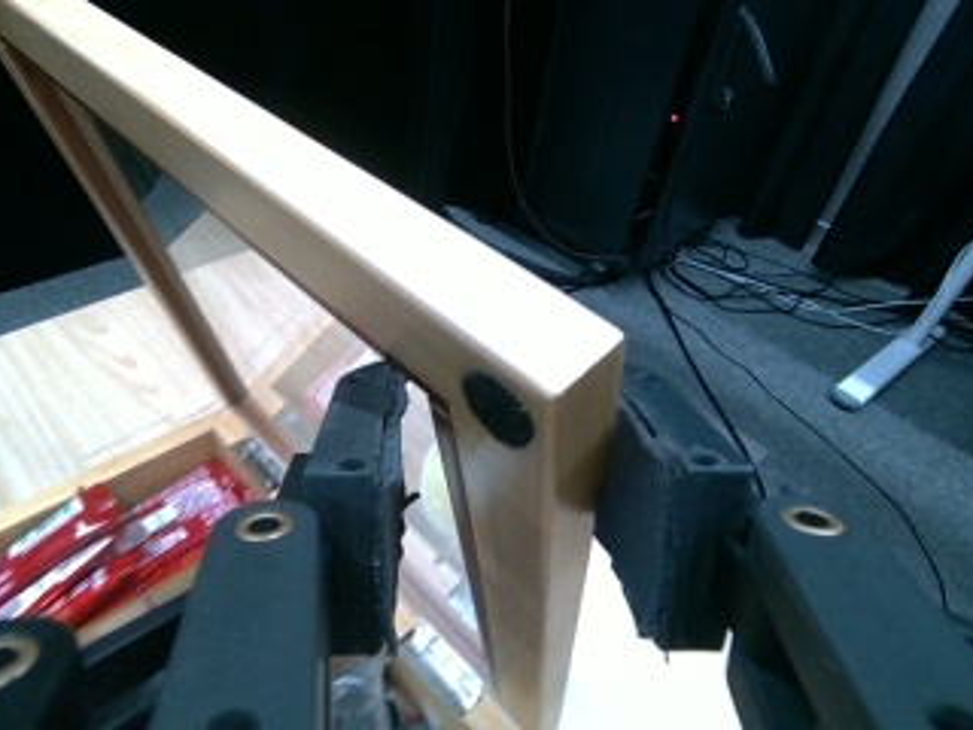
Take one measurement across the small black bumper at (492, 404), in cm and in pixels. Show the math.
Physical size ~ 1.1 cm
Endpoints: (465, 377), (531, 443)
Size in pixels = sqrt((531 - 465)**2 + (443 - 377)**2) = 93 px
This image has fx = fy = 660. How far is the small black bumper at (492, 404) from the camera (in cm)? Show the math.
Distance = focal length * physical size / size in pixels = 660 * 1.1 / 93 = 7.8 cm
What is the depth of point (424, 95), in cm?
145.0
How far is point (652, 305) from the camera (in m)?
1.717
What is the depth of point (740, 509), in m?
0.073
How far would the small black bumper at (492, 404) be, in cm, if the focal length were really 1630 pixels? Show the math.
Distance = focal length * physical size / size in pixels = 1630 * 1.1 / 93 = 19.3 cm
